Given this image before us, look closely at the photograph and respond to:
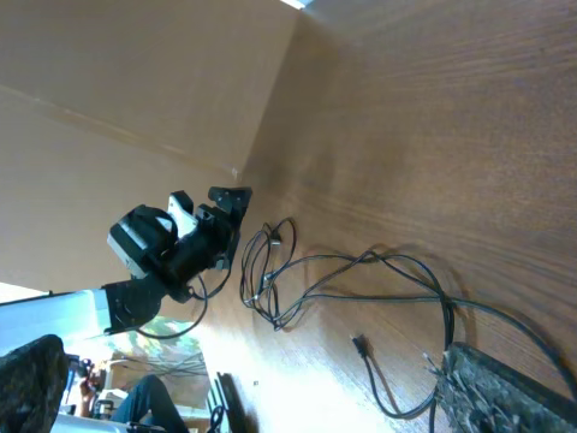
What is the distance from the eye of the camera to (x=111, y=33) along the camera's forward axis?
780 mm

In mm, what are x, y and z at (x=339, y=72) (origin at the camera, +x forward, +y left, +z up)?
(632, -81, 230)

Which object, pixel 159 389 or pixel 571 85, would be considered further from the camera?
pixel 159 389

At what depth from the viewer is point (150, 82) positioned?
82.9cm

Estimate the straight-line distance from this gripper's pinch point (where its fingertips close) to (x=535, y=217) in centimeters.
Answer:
25.5

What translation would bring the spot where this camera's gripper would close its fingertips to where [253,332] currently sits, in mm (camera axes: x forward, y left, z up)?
(537, 51, -154)

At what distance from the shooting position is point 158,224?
0.514m

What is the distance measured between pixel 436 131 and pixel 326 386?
0.286m

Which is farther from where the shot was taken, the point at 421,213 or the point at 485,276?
the point at 421,213

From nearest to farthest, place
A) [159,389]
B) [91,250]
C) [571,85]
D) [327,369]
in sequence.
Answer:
[571,85]
[327,369]
[91,250]
[159,389]

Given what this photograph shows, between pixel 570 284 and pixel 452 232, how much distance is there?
0.325 feet

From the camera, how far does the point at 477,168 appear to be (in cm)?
33.3

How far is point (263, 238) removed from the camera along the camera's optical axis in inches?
27.87

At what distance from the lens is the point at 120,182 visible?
2.791 feet

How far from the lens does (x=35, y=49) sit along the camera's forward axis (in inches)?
29.07

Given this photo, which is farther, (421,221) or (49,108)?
(49,108)

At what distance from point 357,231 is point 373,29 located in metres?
0.312

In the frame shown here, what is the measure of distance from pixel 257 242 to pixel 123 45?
50.7 centimetres

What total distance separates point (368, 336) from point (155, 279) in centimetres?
26.3

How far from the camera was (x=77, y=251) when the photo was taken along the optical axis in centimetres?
84.5

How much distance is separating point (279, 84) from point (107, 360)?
2131 millimetres

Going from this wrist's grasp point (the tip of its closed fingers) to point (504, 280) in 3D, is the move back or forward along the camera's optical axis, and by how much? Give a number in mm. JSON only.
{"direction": "forward", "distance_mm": 189}

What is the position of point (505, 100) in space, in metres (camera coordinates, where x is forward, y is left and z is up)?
(0.329, -0.175, 0.094)

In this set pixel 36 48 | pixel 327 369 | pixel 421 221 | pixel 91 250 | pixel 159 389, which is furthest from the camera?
pixel 159 389

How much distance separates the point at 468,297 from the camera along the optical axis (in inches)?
12.01

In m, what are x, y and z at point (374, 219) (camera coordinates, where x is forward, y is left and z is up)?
(0.437, -0.093, -0.003)

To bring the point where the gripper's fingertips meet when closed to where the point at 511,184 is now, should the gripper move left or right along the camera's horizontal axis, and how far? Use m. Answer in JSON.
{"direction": "right", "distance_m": 0.172}
